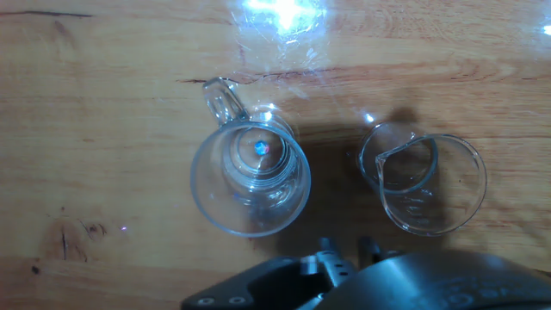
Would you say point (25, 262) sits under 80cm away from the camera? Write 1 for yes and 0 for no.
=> 1
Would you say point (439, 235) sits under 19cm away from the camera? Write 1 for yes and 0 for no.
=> 0
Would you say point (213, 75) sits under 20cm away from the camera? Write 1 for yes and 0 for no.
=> 0
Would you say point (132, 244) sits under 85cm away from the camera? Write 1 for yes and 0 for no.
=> 1
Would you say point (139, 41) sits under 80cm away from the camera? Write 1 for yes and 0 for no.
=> 1
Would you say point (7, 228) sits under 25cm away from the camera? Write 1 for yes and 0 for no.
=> 0
